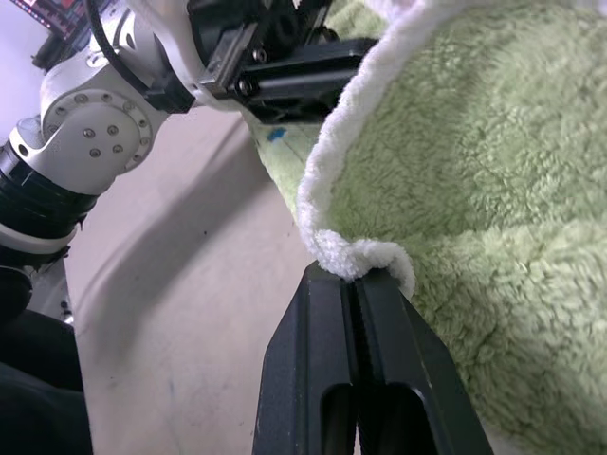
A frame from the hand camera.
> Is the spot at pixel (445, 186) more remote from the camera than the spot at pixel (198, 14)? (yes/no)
no
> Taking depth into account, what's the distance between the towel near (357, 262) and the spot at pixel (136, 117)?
Looks like 185 mm.
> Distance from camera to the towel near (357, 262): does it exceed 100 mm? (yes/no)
no
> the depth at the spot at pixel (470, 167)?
94 mm or so.
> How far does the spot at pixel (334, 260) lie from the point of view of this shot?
I'd estimate 76 mm.
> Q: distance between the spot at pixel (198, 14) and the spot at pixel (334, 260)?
Looks like 118 mm.
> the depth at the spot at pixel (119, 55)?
The spot at pixel (119, 55) sits about 187 mm away.
